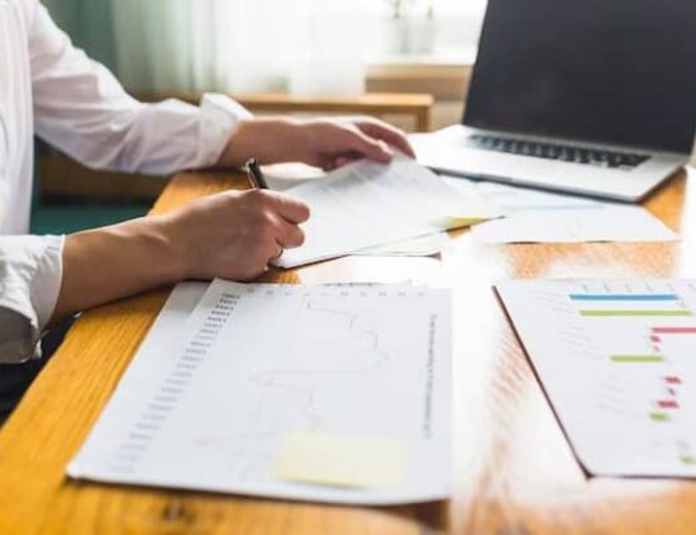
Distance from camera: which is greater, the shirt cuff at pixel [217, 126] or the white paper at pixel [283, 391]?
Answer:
shirt cuff
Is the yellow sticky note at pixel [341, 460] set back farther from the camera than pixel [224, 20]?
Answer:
no
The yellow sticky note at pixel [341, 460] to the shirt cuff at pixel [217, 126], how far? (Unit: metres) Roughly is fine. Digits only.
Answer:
0.6
